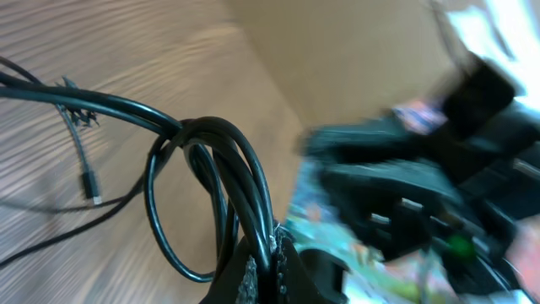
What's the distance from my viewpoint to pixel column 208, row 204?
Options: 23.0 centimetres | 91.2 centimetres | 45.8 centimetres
45.8 centimetres
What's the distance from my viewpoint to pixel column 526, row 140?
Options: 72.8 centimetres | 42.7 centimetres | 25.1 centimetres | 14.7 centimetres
14.7 centimetres
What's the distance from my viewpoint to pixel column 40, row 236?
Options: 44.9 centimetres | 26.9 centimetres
26.9 centimetres
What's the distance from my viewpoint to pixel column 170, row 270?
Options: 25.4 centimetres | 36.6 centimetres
36.6 centimetres
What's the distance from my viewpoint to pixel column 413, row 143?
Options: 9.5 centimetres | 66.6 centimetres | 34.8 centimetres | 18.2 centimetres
18.2 centimetres
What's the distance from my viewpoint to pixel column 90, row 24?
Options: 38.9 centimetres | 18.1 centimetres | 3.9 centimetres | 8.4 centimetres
38.9 centimetres
